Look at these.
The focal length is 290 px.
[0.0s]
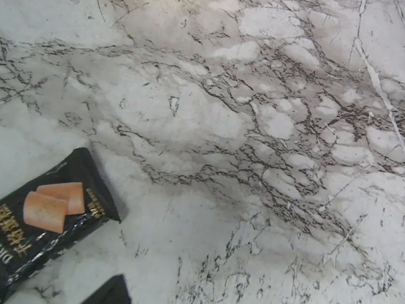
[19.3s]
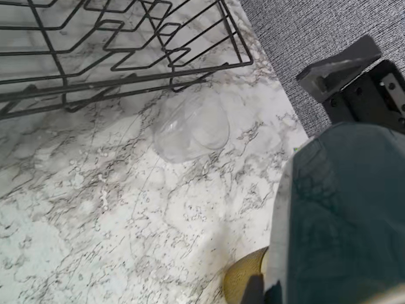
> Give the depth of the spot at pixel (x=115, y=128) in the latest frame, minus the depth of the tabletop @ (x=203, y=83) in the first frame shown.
14.1 centimeters
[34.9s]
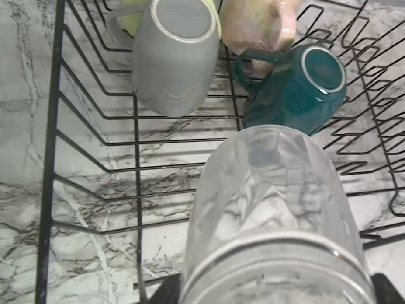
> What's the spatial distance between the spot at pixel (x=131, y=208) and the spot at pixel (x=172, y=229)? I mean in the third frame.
4.3 centimeters
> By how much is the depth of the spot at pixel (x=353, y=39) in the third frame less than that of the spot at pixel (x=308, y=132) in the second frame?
30.8 centimeters
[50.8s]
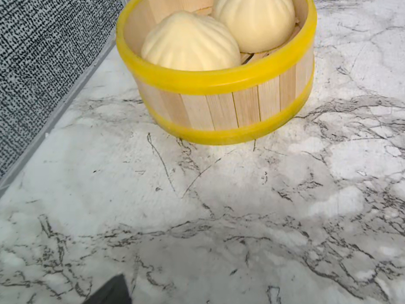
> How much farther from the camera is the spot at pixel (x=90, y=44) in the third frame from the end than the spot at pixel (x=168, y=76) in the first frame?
14.5 centimeters
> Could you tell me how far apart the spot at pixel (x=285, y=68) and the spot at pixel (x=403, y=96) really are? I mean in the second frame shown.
56.8 centimeters
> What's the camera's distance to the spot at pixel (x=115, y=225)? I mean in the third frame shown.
30.4 centimeters
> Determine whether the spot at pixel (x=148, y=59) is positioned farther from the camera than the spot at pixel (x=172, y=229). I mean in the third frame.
No
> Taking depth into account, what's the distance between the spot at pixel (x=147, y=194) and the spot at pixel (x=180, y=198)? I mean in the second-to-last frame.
3.3 centimeters
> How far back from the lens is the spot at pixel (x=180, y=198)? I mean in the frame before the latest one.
32.2 centimeters
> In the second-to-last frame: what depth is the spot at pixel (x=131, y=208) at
31.0 centimeters
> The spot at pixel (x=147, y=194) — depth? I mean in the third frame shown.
31.7 centimeters
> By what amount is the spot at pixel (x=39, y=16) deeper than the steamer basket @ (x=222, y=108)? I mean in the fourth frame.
13.8 centimeters
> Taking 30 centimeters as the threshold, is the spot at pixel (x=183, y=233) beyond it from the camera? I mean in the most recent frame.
No
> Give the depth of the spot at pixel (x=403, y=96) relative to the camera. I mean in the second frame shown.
19.2 centimeters
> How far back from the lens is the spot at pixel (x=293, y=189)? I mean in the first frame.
20.4 centimeters
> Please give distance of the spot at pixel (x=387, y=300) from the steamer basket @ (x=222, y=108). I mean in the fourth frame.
14.7 centimeters
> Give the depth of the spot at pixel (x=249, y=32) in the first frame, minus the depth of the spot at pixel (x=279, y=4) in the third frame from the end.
-43.9 centimeters
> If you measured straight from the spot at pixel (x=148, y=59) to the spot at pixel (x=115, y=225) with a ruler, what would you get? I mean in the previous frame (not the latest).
14.7 centimeters
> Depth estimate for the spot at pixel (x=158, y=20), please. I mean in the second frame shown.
47.5 centimeters
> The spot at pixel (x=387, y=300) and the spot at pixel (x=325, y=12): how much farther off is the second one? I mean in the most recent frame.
15.6 centimeters
